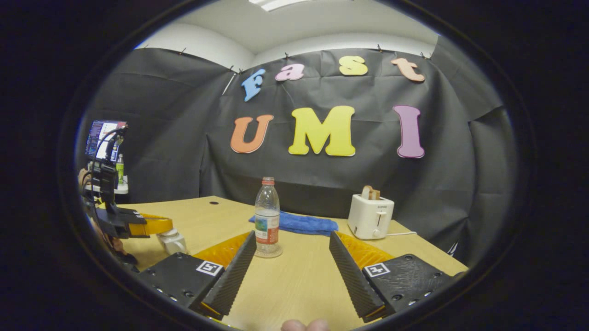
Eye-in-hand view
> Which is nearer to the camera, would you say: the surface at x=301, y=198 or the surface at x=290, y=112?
surface at x=301, y=198
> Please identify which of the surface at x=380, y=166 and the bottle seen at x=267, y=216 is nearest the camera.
bottle seen at x=267, y=216
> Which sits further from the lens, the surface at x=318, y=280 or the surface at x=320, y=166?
surface at x=320, y=166
